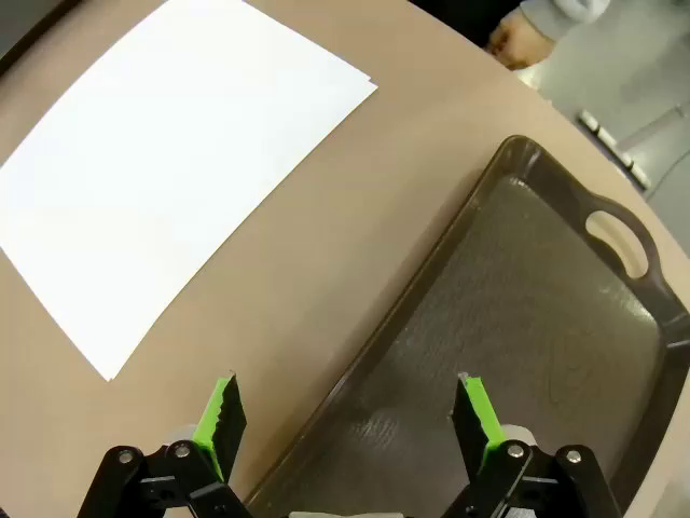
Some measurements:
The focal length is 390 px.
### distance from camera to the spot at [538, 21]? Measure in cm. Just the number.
39.3

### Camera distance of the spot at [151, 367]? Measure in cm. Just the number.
22.7

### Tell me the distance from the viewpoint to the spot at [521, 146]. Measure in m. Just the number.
0.270

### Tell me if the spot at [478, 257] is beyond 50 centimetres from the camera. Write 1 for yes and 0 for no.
0

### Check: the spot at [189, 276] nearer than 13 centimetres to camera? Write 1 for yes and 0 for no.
0

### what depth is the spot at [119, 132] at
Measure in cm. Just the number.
25.1

